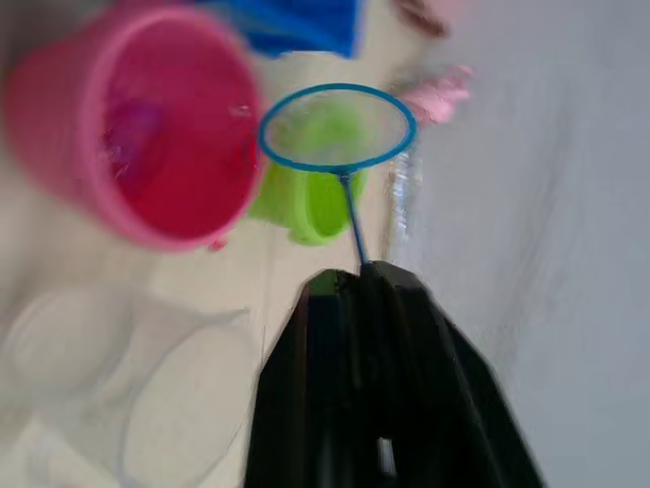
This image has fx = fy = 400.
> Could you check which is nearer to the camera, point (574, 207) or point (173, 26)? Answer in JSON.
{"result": "point (173, 26)"}
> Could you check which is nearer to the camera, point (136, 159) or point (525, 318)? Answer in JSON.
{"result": "point (136, 159)"}
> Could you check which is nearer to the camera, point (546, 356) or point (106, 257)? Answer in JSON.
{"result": "point (106, 257)"}
